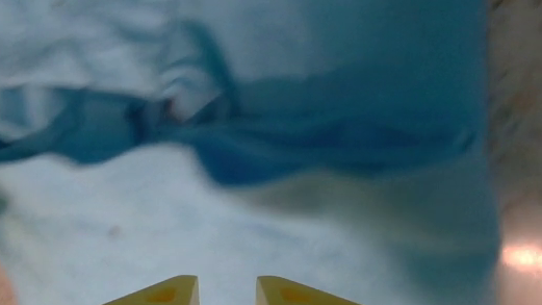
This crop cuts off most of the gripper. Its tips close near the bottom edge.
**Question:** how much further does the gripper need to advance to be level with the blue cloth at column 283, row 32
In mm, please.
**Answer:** The blue cloth at column 283, row 32: 39 millimeters.

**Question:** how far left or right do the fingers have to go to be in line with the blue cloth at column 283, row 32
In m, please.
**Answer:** 0.015 meters to the right or so.

